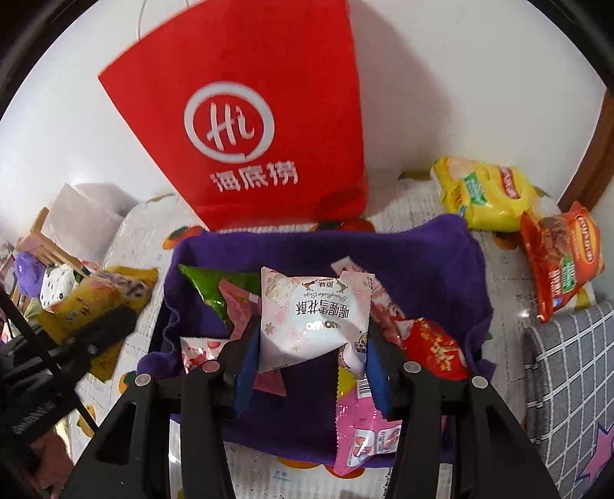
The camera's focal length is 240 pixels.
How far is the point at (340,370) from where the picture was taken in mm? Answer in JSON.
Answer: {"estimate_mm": 152}
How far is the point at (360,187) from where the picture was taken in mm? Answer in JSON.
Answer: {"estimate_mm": 235}
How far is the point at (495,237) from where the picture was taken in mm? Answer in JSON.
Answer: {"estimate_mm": 239}
